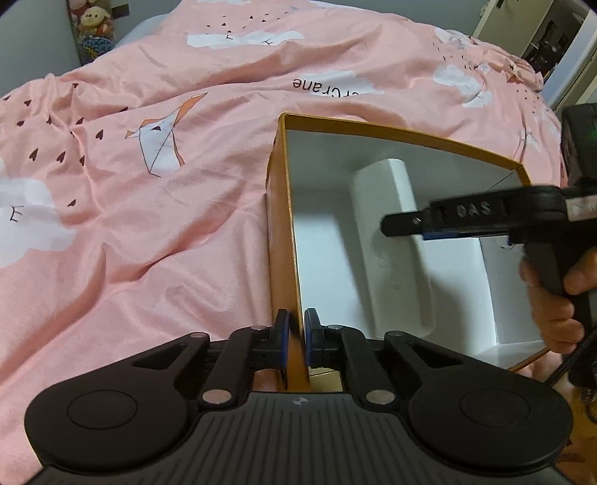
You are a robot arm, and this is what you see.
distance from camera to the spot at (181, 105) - 29.3 cm
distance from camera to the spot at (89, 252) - 19.7 cm
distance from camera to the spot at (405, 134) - 21.7 cm
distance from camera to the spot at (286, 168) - 16.3 cm
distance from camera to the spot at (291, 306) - 15.0 cm
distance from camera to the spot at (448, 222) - 14.5 cm
